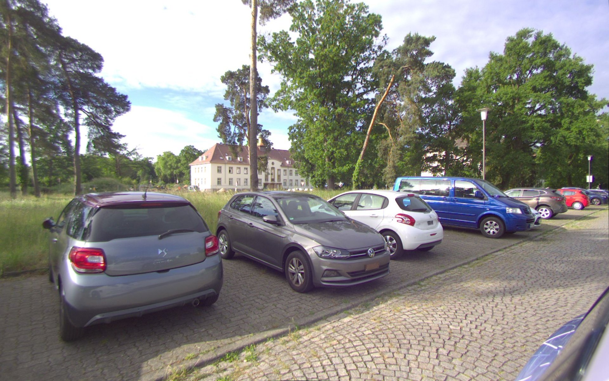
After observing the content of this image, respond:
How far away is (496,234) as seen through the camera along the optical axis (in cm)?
1004

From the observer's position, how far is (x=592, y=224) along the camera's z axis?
43.3ft

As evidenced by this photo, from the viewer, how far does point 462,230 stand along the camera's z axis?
11.4 meters

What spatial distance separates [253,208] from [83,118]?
44.7 m

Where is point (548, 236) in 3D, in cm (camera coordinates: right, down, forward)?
(833, 159, 1055)

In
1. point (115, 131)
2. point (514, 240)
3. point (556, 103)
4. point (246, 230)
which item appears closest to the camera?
point (246, 230)

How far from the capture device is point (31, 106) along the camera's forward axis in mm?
35624

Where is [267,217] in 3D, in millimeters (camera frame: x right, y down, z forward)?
(-555, 493, 5322)

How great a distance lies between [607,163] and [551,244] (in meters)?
100

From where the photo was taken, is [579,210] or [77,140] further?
[77,140]

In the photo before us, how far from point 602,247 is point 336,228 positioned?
24.8 ft

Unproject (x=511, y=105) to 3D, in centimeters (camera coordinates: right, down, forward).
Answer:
(3623, -1338, 5418)

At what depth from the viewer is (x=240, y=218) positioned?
241 inches

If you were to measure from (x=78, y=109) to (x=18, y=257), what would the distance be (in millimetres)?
41569

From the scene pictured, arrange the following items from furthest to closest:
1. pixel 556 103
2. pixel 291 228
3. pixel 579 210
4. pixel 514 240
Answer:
pixel 556 103, pixel 579 210, pixel 514 240, pixel 291 228

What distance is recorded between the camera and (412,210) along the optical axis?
6.92 metres

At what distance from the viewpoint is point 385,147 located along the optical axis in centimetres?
4110

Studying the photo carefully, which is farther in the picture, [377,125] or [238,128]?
[238,128]

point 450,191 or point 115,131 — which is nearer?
point 450,191

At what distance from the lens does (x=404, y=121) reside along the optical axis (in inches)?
1600

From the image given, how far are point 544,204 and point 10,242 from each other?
21256 millimetres

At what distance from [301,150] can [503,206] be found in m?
62.7

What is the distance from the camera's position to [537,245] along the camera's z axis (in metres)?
8.55
